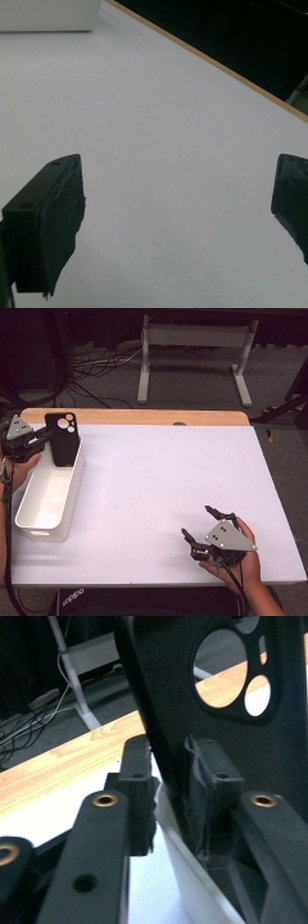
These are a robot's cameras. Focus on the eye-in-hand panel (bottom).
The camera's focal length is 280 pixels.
Comparing the case @ 237,712 and the surface at 80,705, the more distant object is the surface at 80,705.
Judging by eye, the surface at 188,715 is 0.099 meters from the camera.
The direct distance between the surface at 247,762 and the case @ 237,712 works out to 0.022 meters.
The distance of the surface at 80,705 from the surface at 113,644 is about 0.395 meters.
The picture puts the surface at 113,644 at a depth of 1.590 meters.
The surface at 250,782 appears at a camera distance of 0.122 meters.
